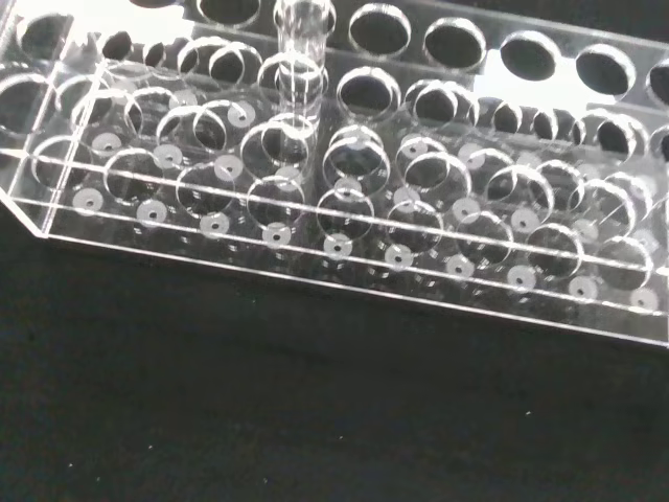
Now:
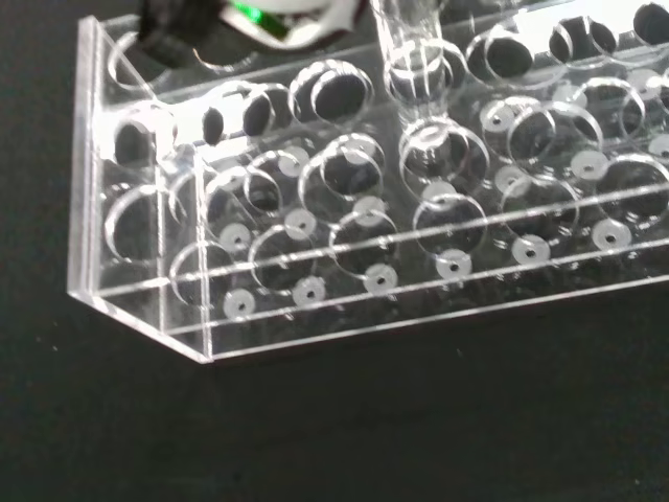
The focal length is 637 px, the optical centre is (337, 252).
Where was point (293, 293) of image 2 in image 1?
[138, 208]
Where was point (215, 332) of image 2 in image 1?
[58, 215]
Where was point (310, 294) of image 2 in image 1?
[153, 214]
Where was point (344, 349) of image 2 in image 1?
[163, 268]
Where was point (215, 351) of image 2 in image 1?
[52, 231]
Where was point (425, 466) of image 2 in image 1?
[190, 377]
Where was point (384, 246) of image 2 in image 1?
[228, 199]
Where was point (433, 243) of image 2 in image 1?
[267, 211]
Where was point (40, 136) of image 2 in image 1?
out of view
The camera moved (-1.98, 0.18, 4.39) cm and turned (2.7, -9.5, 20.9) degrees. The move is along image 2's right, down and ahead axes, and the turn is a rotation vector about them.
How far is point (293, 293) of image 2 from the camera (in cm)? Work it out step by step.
Match in image 1: (138, 208)
Lens distortion: small
With the camera's turn undone = (138, 208) rotated by (-2.7, 9.5, -20.9) degrees = (250, 291)
Parallax in x = 250 - 293 = -43 px
Pixels from centre = 250 - 337 = -87 px
Depth = (focal length * move right - pixels from centre * move ahead) / parallax = (637 * (-1.98) - (-87) * 4.39) / (-43) = (-1261.26 - (-381.93)) / (-43) = -879.33 / (-43) = 20.4 cm
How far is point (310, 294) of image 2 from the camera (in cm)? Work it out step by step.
Match in image 1: (153, 214)
Lens distortion: small
With the camera's turn undone = (153, 214) rotated by (-2.7, 9.5, -20.9) degrees = (265, 291)
Parallax in x = 265 - 310 = -45 px
Pixels from centre = 265 - 337 = -72 px
Depth = (focal length * move right - pixels from centre * move ahead) / parallax = (637 * (-1.98) - (-72) * 4.39) / (-45) = (-1261.26 - (-316.08)) / (-45) = -945.18 / (-45) = 21.0 cm
